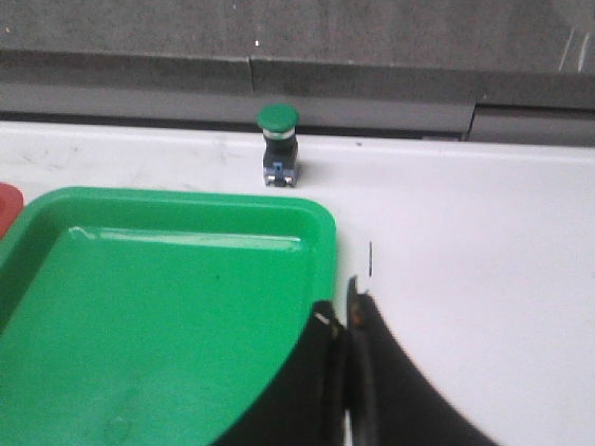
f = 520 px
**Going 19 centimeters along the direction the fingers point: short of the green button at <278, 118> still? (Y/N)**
Y

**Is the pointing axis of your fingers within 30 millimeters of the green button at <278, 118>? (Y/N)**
N

